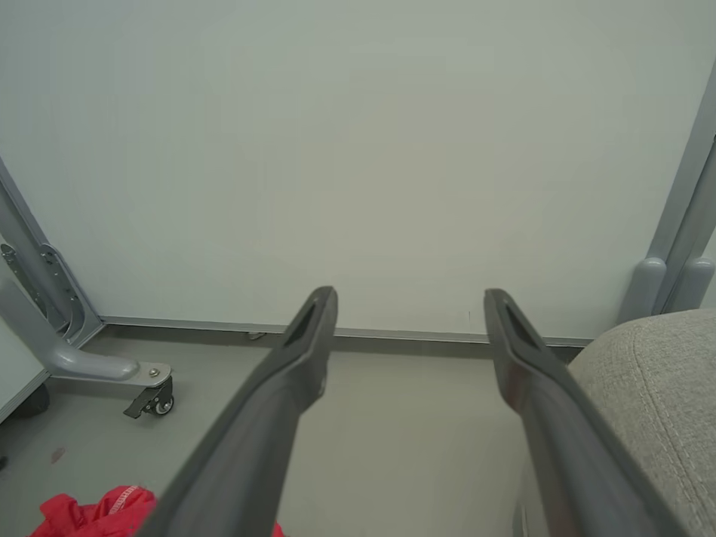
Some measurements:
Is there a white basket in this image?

no

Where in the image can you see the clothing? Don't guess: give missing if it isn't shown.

<96, 515>

